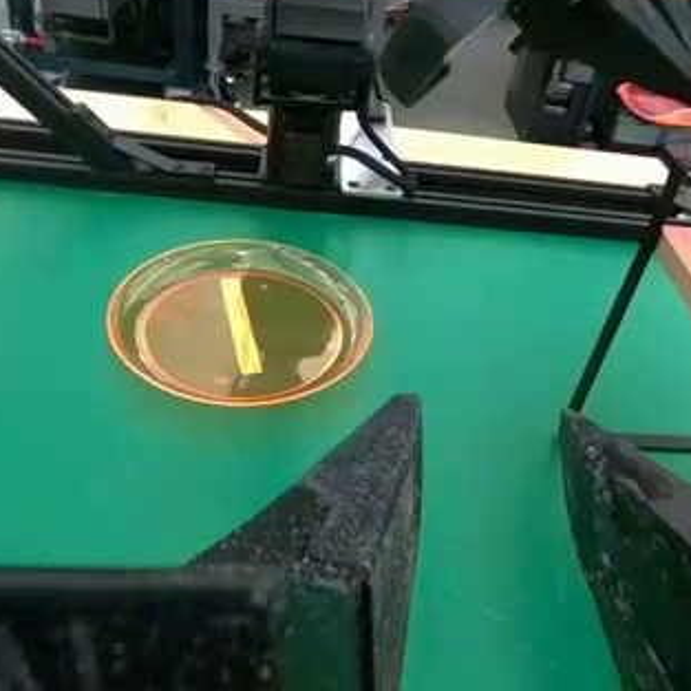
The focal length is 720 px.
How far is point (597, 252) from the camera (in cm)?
58.2
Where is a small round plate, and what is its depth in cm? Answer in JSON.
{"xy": [239, 319], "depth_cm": 44.1}
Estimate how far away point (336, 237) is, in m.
0.54
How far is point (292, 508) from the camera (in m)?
0.07
